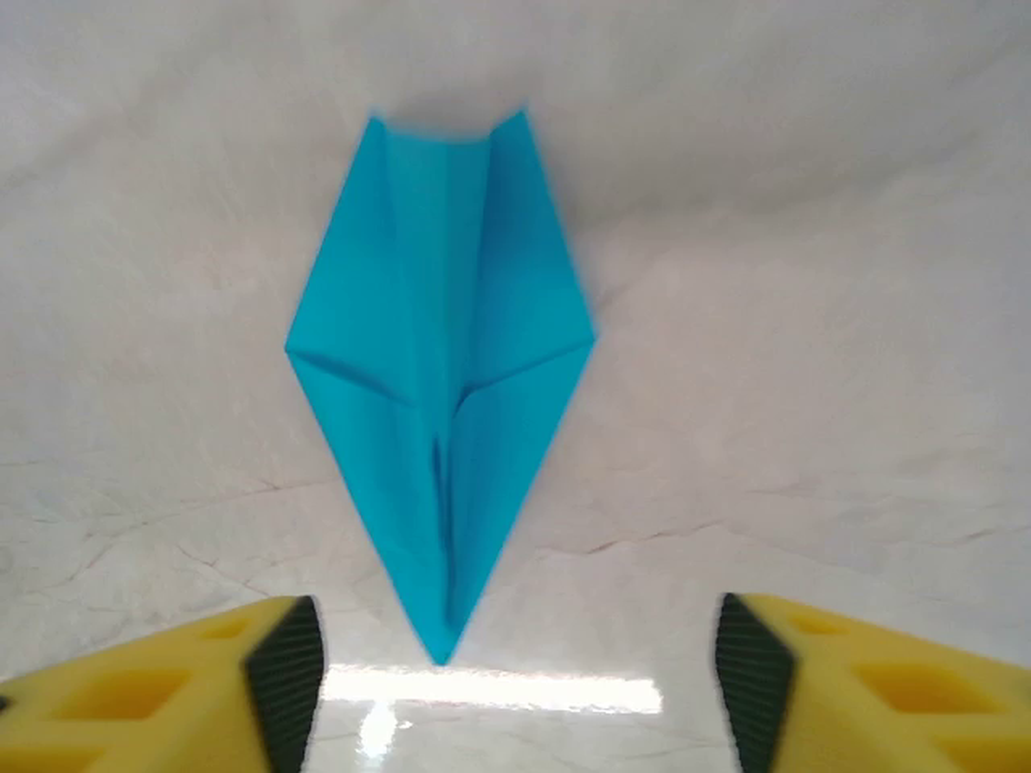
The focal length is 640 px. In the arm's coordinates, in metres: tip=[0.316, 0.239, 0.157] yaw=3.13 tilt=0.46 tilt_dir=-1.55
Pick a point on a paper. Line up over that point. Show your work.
Paper: pixel (442, 337)
Spot straight below the gripper: (522, 484)
Offset right in the image ≈ -0.030 m
Offset up in the image ≈ 0.055 m
Image right, in the arm's axes = (cos(yaw), sin(yaw)) = (cos(3.13), sin(3.13)) = (-1.000, 0.012)
Image up, in the arm's axes = (-sin(yaw), cos(yaw)) = (-0.012, -1.000)
Move = offset right × image right + offset up × image up = -0.030 × (-1.000, 0.012) + 0.055 × (-0.012, -1.000) = (0.029, -0.055) m
Target = tip + move = (0.316, 0.239) + (0.029, -0.055) = (0.345, 0.184) m
Distance to move = √(0.029² + (-0.055)²) = 0.062 m
Lined up to begin with (within 0.02 m)? 0.062 ≥ 0.02, so no
